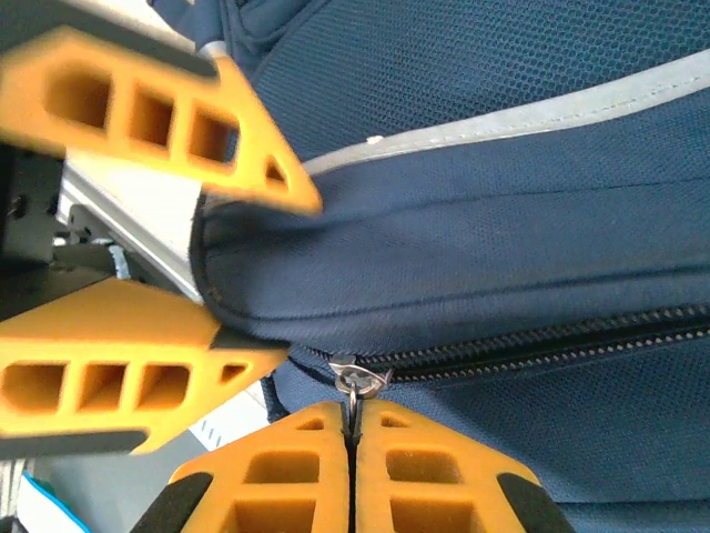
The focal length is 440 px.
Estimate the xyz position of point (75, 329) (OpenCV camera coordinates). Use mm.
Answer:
(-58, 14, 90)

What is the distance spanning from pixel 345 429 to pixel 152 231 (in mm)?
395

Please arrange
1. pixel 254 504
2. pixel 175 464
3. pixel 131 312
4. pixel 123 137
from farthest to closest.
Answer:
pixel 175 464 → pixel 131 312 → pixel 123 137 → pixel 254 504

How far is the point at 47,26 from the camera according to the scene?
2.86 inches

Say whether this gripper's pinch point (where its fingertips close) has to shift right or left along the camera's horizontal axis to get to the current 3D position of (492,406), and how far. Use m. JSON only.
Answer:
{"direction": "right", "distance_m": 0.033}

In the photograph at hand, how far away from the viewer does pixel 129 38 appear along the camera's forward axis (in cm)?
7.8

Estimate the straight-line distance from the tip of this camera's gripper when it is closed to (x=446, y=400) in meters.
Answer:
0.027

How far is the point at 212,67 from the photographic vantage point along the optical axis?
0.283 feet

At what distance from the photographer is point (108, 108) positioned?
8.8 centimetres

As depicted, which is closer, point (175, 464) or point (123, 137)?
point (123, 137)

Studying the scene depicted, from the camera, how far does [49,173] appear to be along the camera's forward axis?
121 mm

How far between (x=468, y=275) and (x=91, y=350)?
3.12 inches

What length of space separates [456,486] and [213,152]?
0.266 ft

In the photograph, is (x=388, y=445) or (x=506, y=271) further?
(x=506, y=271)

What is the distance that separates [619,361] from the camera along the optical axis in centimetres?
9.2

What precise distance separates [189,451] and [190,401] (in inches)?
14.90

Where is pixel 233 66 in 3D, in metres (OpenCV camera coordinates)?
(-0.024, -0.040, 0.089)

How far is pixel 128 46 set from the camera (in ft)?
0.256

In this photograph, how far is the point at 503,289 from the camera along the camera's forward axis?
0.301ft

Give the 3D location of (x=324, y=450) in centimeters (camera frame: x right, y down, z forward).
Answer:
(-0.4, 3.0, 7.0)

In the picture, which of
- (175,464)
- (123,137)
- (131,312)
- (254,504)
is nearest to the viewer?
(254,504)

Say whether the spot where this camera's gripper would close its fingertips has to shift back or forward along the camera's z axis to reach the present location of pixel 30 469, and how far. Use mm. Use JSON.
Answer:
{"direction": "forward", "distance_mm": 540}

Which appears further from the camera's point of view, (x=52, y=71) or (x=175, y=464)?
(x=175, y=464)

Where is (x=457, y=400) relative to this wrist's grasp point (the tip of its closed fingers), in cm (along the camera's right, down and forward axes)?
(2.5, 0.0, 1.4)

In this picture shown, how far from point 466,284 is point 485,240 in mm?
12

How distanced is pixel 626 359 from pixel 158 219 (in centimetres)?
40.5

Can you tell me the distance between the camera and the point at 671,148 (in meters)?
0.089
